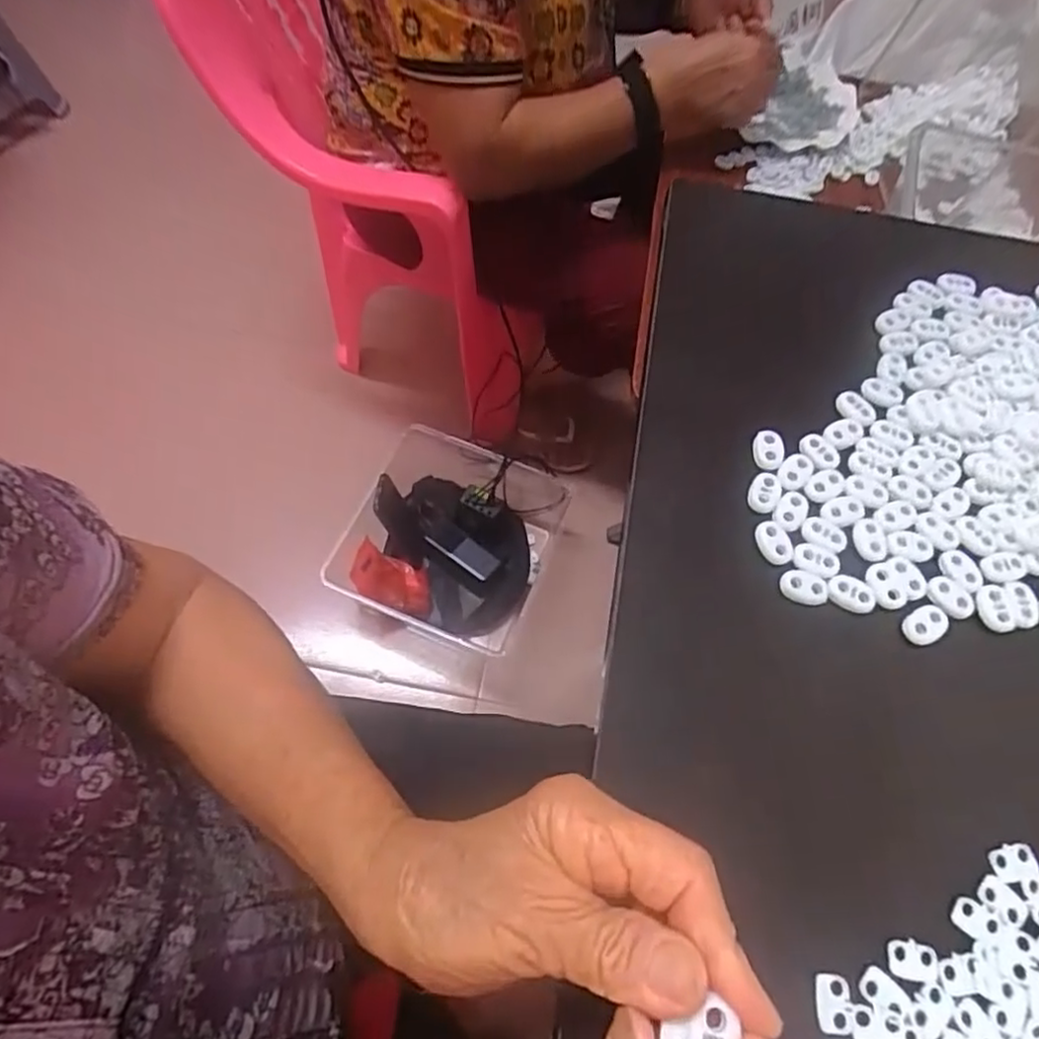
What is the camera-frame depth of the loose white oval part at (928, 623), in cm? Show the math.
Edges: (901, 625), (949, 625)
Real size across the view ~ 2.3 cm
Size in the image = 949 - 901 = 48 px
Focal length ~ 660 px
Distance from the camera = focal length * real size / size in the image = 660 * 2.3 / 48 = 31.6 cm
